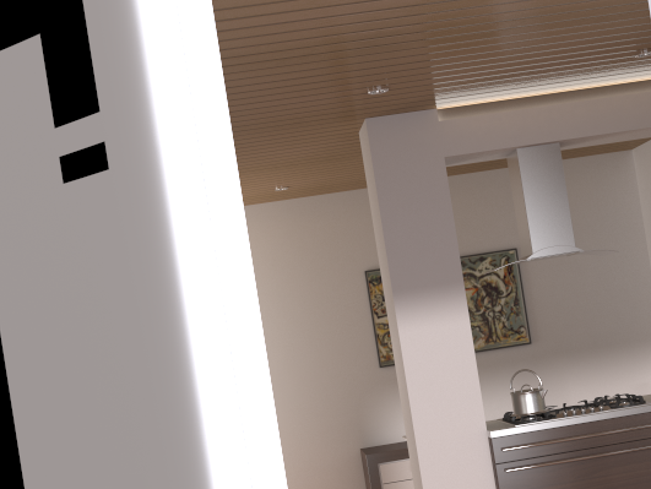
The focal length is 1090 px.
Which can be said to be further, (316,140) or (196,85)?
(316,140)

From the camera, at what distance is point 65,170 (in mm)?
2458

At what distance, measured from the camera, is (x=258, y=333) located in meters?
2.48

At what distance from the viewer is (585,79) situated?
19.3 ft

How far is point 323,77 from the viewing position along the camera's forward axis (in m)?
4.94

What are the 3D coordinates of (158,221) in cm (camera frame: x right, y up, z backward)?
(-37, 5, -246)

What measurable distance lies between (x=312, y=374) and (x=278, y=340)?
39 cm

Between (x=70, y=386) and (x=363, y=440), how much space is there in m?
6.55

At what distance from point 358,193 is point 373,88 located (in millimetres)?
3664

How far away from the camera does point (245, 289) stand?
249cm

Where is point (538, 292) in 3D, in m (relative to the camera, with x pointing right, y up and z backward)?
(1.77, -0.40, -8.97)

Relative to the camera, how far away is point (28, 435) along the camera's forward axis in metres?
2.40

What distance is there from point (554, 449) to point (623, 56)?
2.09 m

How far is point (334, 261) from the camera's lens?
8897mm

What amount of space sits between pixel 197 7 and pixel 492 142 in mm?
3717

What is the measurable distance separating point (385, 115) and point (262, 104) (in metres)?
0.97

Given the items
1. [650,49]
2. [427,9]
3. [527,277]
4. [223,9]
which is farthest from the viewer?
[527,277]

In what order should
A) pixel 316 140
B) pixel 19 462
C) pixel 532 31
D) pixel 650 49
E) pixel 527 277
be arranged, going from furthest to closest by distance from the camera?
pixel 527 277
pixel 316 140
pixel 650 49
pixel 532 31
pixel 19 462

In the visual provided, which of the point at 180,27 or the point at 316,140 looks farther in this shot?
the point at 316,140

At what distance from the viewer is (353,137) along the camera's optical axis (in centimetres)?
656

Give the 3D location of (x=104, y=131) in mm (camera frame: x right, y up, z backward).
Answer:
(-493, 250, -2472)

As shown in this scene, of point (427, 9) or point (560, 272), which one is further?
point (560, 272)

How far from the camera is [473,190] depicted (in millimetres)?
9016
